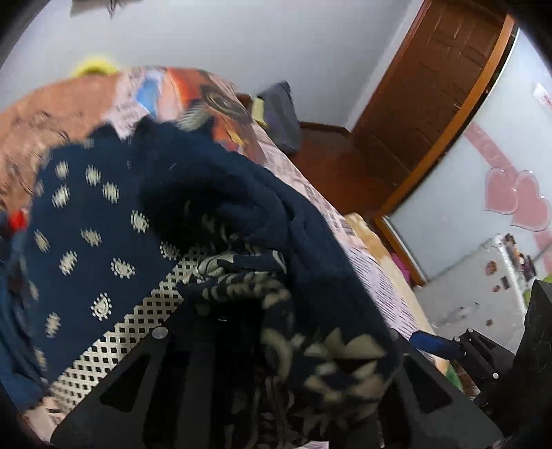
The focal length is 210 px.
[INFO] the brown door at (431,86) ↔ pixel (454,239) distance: 47.3 in
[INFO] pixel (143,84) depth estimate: 12.1 in
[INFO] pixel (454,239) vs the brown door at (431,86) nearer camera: pixel (454,239)
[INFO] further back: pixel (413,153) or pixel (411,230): pixel (413,153)
